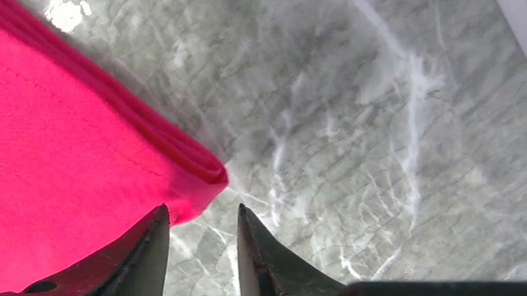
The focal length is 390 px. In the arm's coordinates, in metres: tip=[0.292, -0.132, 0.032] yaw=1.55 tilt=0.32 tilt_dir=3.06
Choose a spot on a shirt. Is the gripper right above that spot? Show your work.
Shirt: pixel (9, 159)
Where the gripper would land: (202, 194)
Gap right in the image ≈ -0.076 m
Gap up in the image ≈ 0.015 m
Image right, in the arm's axes = (cos(yaw), sin(yaw)) = (cos(1.55), sin(1.55)) = (0.021, 1.000)
Image up, in the arm's axes = (-sin(yaw), cos(yaw)) = (-1.000, 0.021)
Move = gap right · image right + gap up · image up = -0.076 · (0.021, 1.000) + 0.015 · (-1.000, 0.021) = (-0.017, -0.076) m
New position = tip + move = (0.292, -0.132) + (-0.017, -0.076) = (0.275, -0.208) m
Distance to move = √((-0.017)² + (-0.076)²) = 0.078 m
Lined up (within 0.02 m)? 0.078 ≥ 0.02, so no
